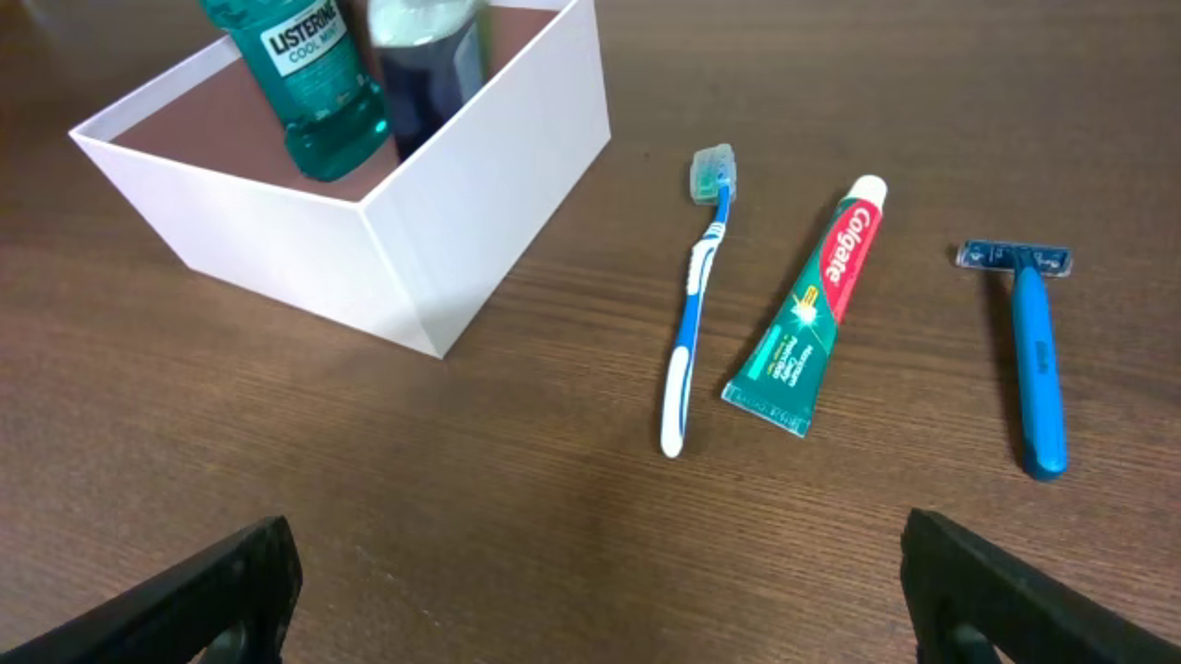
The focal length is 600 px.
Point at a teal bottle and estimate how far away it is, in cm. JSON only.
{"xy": [288, 34], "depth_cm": 32.8}
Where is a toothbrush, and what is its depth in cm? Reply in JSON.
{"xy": [715, 168], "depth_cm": 32.6}
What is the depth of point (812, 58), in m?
0.413
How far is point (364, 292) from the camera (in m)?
0.266
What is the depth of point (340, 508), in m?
0.241
